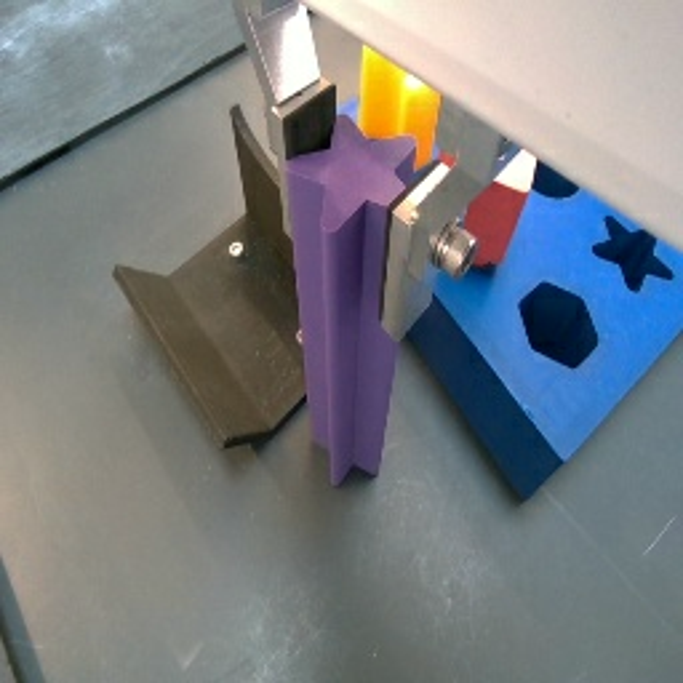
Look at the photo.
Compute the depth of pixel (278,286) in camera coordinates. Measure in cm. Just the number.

29.0

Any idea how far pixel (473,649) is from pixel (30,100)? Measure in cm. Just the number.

43.6

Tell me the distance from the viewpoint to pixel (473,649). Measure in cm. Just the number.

20.7

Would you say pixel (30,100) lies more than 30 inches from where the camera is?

Nope.

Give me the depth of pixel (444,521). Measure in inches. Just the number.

9.2

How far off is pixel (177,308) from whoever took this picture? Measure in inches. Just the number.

10.7

